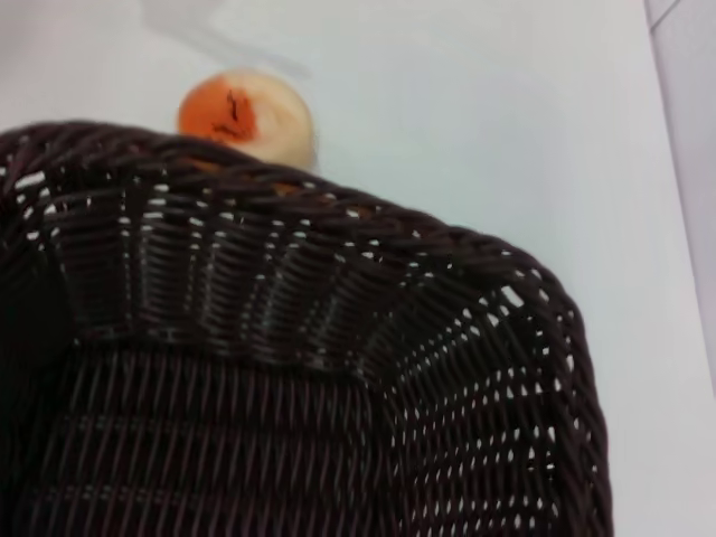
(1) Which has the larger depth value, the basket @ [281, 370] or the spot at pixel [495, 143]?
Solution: The spot at pixel [495, 143], I'd say.
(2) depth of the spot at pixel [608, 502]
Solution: About 7.7 in.
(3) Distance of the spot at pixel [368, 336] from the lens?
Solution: Close to 10.7 in.
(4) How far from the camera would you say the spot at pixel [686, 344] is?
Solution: The spot at pixel [686, 344] sits about 14.4 in away.
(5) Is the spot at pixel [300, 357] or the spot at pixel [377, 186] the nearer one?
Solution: It looks like the spot at pixel [300, 357] is nearer.
